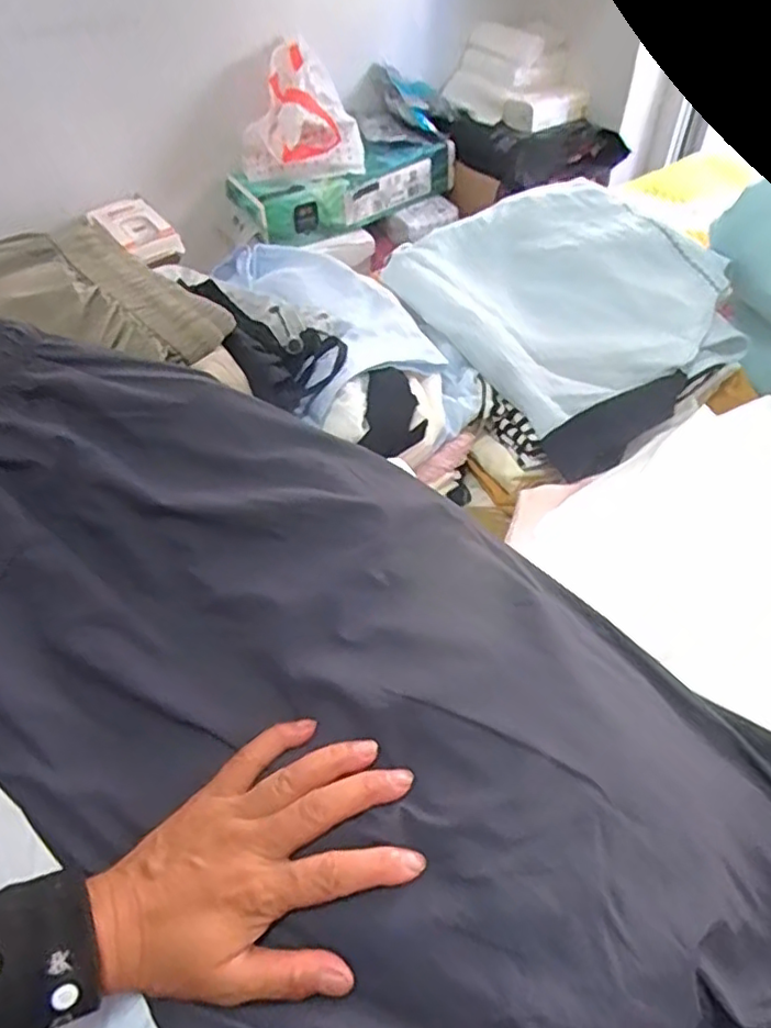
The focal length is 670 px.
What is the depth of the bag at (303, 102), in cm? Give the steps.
Edges: (299, 39), (299, 180)
True span ≈ 28.4 cm
Span in pixels = 180 - 39 = 141 px
Depth = focal length · true span / span in pixels = 670 · 28.4 / 141 = 135.0 cm
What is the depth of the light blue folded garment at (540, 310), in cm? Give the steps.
Edges: (382, 272), (743, 349)
True span ≈ 35.0 cm
Span in pixels = √((743 - 382)² + (349 - 272)²) = 369 px
Depth = focal length · true span / span in pixels = 670 · 35.0 / 369 = 63.6 cm
